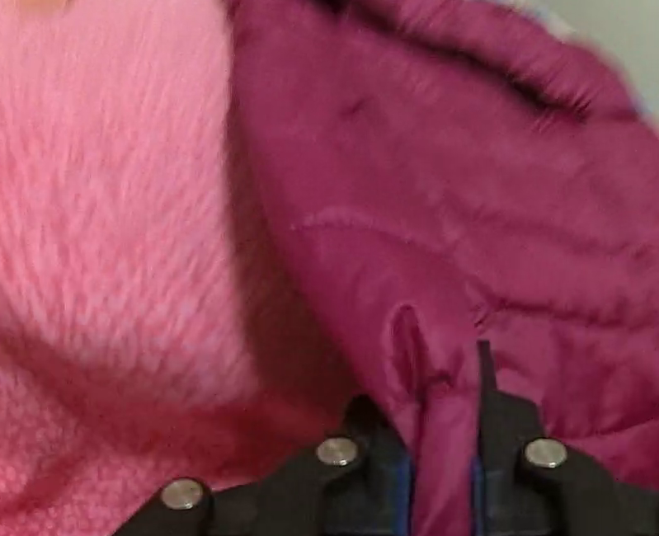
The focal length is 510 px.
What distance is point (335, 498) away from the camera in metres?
0.077

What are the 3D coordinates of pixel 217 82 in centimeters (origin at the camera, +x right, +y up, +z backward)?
(-5.5, 8.3, -21.8)

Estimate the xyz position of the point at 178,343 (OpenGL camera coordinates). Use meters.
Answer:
(-0.046, -0.023, -0.145)

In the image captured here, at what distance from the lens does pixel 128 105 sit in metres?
0.187

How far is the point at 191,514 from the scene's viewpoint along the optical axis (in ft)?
0.234

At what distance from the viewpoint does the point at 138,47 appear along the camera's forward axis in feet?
0.707

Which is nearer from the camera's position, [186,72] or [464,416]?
[464,416]

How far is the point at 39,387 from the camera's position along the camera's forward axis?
14.3 cm

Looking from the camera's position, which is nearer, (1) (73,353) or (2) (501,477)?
(2) (501,477)

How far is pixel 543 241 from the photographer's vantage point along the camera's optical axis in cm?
21.4

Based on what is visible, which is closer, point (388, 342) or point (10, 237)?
point (388, 342)

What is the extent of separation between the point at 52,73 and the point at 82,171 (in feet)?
0.205

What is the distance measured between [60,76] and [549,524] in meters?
0.224

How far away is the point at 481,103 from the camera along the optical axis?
0.275 m

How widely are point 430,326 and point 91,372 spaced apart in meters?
0.104

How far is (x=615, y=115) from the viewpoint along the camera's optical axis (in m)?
0.365

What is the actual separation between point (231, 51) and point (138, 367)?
0.171m

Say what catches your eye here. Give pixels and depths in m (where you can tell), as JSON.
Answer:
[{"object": "pink patterned bedspread", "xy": [3, 200]}, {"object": "maroon quilted puffer jacket", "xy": [473, 192], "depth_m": 0.216}]
